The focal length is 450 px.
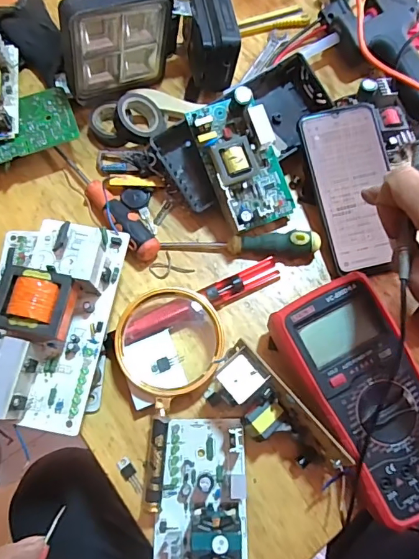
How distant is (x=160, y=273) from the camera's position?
0.43 metres

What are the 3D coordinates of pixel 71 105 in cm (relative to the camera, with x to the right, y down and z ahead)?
(-14.3, -18.1, 45.7)

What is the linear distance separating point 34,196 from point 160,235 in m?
0.14

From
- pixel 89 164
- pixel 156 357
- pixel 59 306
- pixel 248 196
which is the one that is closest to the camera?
pixel 59 306

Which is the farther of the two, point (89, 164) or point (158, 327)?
point (89, 164)

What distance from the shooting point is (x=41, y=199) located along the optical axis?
45.5 centimetres

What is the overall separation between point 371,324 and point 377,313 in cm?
1.1

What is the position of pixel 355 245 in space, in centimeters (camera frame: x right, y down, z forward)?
(13.7, -3.2, 41.9)

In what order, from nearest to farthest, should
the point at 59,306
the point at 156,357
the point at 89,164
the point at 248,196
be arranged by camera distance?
the point at 59,306, the point at 156,357, the point at 248,196, the point at 89,164

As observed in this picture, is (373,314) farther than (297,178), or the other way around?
(297,178)

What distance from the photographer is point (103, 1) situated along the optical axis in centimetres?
38.9

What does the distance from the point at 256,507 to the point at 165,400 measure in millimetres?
112

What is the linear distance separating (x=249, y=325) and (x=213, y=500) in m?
0.15

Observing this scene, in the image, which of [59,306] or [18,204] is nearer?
[59,306]

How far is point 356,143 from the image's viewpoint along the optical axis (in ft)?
1.40

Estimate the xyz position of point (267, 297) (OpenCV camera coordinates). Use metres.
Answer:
(0.055, 0.017, 0.423)

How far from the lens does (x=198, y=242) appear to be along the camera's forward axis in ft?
1.44

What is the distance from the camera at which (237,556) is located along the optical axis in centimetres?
31.5

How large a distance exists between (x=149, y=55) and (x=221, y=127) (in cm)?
13.0

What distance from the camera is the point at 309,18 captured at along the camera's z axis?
51.7 centimetres

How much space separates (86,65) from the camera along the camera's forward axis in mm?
442

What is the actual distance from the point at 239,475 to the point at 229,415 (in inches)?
1.84

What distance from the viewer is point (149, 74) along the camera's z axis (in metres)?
0.49
